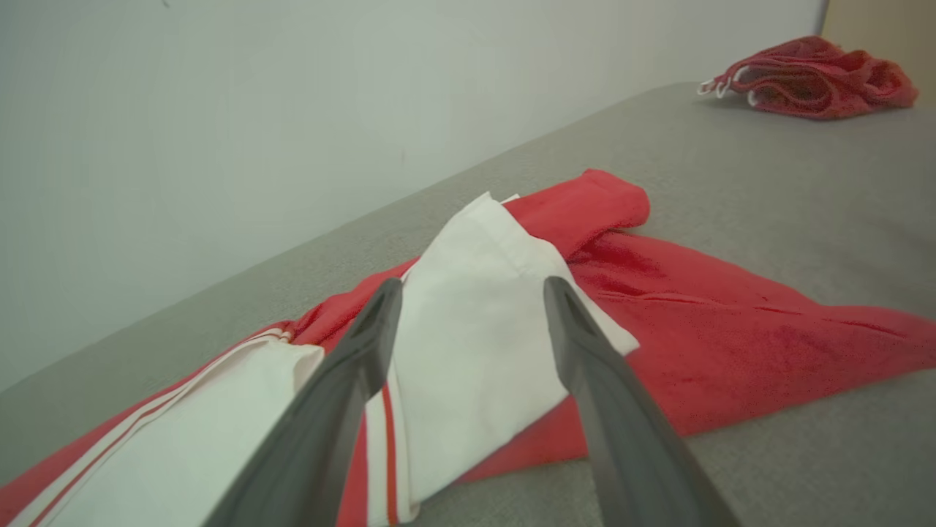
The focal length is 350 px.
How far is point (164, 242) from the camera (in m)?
0.45
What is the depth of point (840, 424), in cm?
14.8
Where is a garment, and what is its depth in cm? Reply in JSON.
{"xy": [804, 79], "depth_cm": 33.2}
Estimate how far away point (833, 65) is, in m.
0.31
